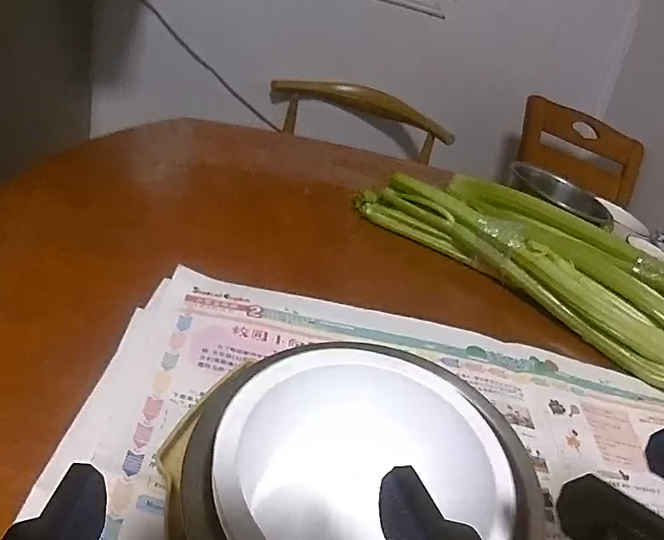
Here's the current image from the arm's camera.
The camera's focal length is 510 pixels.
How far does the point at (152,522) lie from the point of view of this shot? ~202 mm.
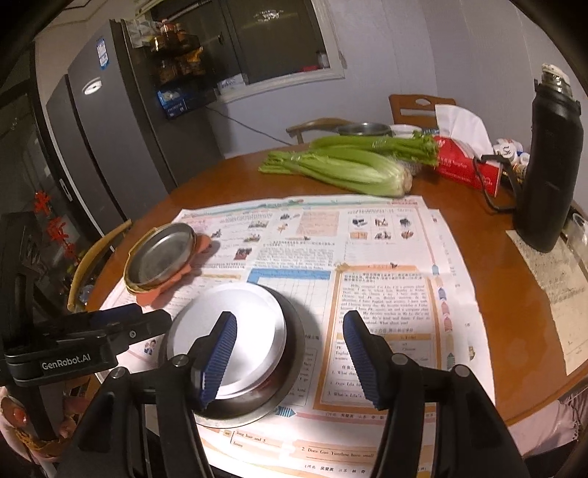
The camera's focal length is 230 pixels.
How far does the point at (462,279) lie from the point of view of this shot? ~214 mm.
